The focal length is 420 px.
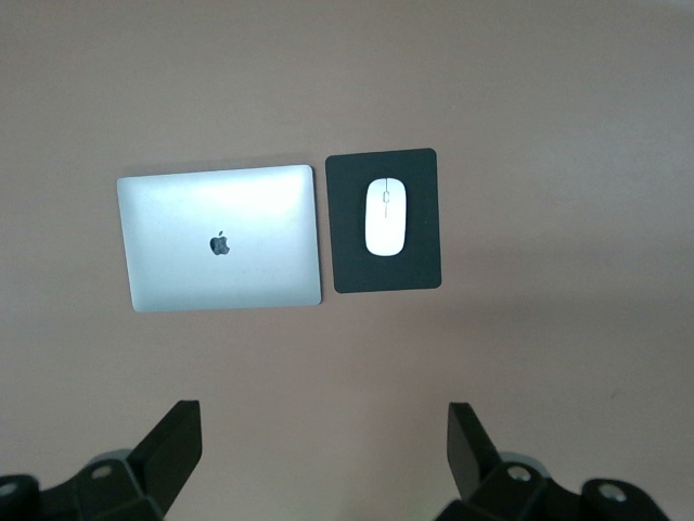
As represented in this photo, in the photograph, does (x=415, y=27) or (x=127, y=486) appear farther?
(x=415, y=27)

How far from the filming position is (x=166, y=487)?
0.126m

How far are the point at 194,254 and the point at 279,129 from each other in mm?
231

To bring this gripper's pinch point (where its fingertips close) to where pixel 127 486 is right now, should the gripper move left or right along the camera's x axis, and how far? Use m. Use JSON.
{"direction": "left", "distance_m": 0.042}

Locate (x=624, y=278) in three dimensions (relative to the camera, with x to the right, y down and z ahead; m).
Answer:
(0.412, 0.020, 0.627)

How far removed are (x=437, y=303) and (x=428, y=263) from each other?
0.064 metres

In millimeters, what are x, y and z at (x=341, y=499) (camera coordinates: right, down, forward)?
(-16, 395, 704)

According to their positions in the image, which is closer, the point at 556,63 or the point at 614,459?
the point at 556,63

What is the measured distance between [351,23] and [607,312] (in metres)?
0.572

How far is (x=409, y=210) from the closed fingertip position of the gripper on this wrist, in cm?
49.7

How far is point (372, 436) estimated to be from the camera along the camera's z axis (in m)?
0.685

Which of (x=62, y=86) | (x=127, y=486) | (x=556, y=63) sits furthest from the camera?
(x=62, y=86)

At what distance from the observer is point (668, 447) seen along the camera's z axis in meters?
0.660

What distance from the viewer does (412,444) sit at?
68.3 cm

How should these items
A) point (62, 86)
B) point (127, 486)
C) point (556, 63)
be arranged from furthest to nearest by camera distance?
point (62, 86)
point (556, 63)
point (127, 486)

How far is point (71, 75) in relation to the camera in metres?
0.629

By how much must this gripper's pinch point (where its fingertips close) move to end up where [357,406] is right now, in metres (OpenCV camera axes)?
(0.021, 0.166, 0.515)

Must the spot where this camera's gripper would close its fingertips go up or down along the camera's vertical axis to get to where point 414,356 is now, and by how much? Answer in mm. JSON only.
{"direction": "down", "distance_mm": 82}

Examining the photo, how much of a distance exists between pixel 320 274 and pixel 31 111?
50.8 cm

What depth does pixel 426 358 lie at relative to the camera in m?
0.662

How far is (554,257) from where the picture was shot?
0.629m

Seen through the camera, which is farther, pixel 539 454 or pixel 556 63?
pixel 539 454

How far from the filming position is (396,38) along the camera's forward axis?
597mm

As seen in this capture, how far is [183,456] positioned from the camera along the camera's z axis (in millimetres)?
137

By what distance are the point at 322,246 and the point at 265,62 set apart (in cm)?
28.3

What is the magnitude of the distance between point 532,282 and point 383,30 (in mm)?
430

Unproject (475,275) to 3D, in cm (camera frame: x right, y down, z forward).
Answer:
(19.0, 1.5, 63.9)
